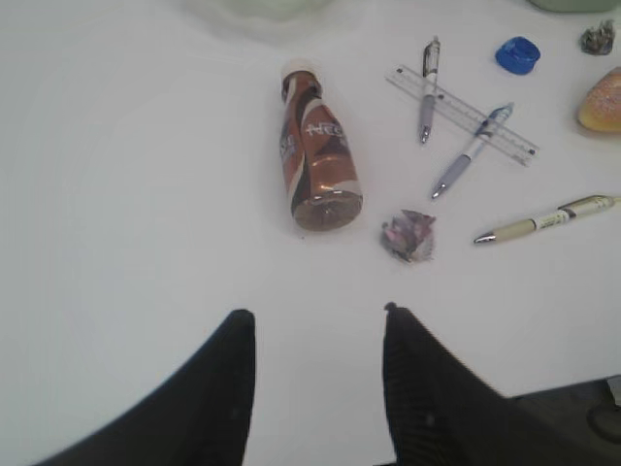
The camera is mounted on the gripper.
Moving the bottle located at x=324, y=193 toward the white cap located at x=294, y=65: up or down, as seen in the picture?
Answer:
up
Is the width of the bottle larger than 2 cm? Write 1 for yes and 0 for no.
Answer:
1
